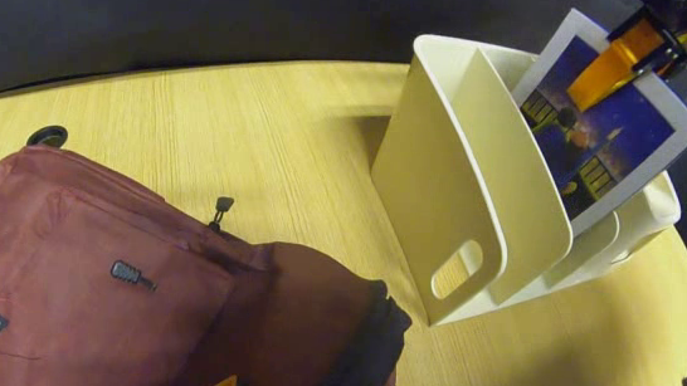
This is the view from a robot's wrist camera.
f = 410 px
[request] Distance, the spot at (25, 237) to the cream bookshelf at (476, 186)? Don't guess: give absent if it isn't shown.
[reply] ~35.6 centimeters
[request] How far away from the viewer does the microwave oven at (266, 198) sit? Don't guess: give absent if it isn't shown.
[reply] absent
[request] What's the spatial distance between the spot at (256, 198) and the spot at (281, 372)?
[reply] ~31.3 centimeters
